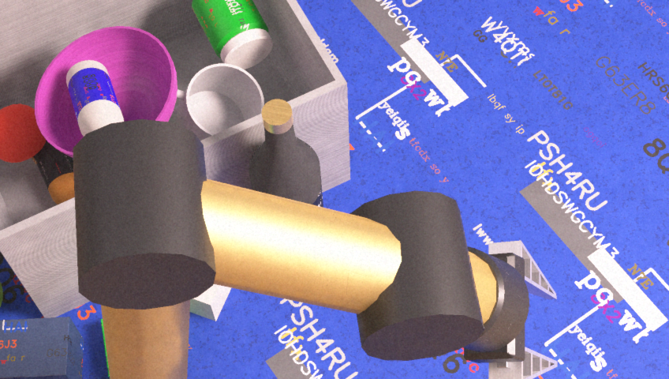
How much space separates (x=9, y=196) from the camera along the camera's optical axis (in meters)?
1.476

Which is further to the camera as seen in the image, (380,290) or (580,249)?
(580,249)

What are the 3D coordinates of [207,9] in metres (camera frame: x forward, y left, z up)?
(1.393, 0.148, 0.210)

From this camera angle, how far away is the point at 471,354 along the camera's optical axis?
3.003 ft

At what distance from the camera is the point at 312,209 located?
77.0 cm

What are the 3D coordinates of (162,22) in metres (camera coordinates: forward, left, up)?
(1.533, 0.220, 0.213)

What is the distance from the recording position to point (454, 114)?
59.68 inches

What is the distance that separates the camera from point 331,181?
57.34 inches

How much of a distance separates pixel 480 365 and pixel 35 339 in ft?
1.628

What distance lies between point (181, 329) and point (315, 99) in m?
0.475

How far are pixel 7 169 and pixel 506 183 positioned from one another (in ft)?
2.032

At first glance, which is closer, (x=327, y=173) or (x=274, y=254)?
(x=274, y=254)

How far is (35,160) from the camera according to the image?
56.72 inches

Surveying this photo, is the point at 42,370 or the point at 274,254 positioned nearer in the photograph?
the point at 274,254

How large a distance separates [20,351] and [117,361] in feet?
1.475

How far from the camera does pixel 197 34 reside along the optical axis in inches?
62.18

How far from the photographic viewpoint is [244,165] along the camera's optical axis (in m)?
1.322
